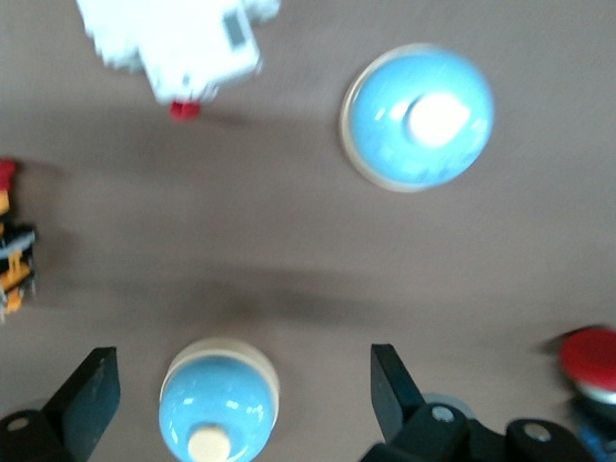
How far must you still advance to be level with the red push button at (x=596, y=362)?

0.033m

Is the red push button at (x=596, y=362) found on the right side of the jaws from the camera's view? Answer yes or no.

Yes

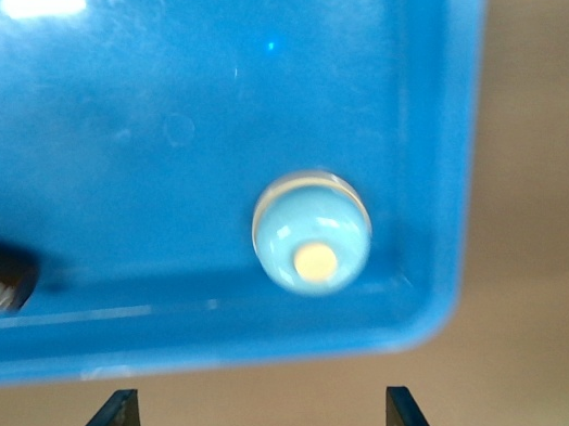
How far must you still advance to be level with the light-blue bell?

0.043m

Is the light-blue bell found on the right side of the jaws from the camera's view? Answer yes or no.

Yes

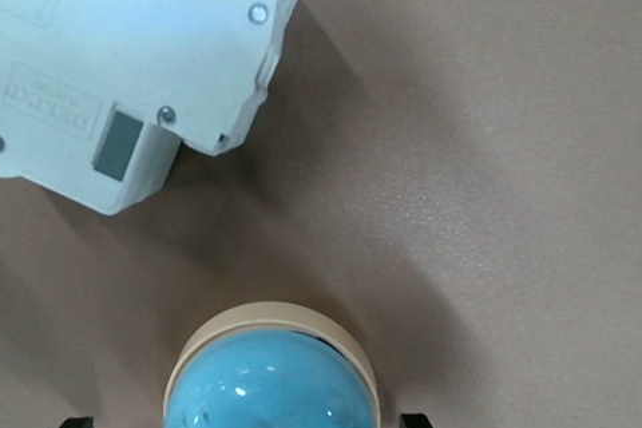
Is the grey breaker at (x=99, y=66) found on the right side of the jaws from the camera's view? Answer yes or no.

No

